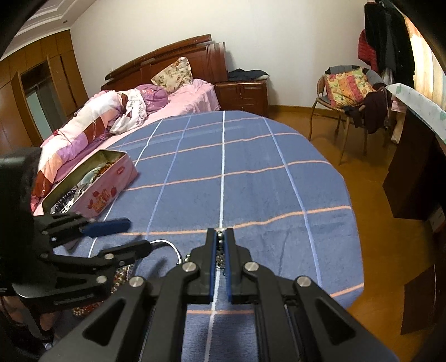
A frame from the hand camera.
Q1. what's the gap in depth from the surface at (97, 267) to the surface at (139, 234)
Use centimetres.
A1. 10.1 cm, approximately.

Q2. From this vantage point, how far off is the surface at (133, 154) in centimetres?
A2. About 35.7 cm.

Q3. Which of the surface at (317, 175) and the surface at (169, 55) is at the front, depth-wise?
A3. The surface at (317, 175), by the look of it.

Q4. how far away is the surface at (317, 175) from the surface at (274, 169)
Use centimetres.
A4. About 6.1 cm.

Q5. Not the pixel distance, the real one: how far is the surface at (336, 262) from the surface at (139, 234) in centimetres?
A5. Straight line: 22.2 cm.

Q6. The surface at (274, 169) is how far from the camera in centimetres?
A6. Roughly 22.9 cm from the viewpoint.

